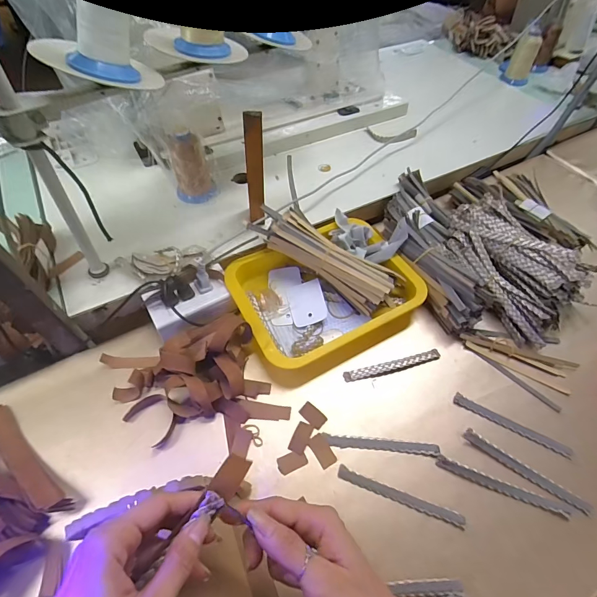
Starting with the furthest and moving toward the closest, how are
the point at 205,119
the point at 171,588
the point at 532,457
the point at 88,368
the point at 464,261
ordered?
the point at 205,119
the point at 464,261
the point at 88,368
the point at 532,457
the point at 171,588

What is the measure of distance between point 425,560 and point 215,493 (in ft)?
0.836

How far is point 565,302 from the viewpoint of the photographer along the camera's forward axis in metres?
0.503

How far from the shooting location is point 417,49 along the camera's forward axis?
1030mm

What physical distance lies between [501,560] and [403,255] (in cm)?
38.6

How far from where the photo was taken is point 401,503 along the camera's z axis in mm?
391

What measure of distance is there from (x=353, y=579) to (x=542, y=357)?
0.417 m

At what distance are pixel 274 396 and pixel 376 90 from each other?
2.393ft

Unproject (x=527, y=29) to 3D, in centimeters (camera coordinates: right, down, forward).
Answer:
(56.0, -65.8, 86.4)

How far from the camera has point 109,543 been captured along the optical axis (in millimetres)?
206

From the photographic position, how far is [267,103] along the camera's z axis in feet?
2.574

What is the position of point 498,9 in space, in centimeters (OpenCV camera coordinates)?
(59.3, -85.8, 104.8)

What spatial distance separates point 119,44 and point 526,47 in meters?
0.976

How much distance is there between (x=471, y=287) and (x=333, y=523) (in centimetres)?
35.6

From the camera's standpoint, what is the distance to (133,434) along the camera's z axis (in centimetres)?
42.8

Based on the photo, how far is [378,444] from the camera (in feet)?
1.392

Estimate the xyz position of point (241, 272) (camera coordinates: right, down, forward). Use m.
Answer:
(-0.085, -0.040, 0.530)

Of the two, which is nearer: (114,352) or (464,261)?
(114,352)

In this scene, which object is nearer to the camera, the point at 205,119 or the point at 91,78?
the point at 91,78

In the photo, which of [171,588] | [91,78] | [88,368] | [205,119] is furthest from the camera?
[205,119]

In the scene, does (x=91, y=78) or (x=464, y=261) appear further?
(x=464, y=261)

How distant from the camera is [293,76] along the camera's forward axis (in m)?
0.801

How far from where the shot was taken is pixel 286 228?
1.694ft
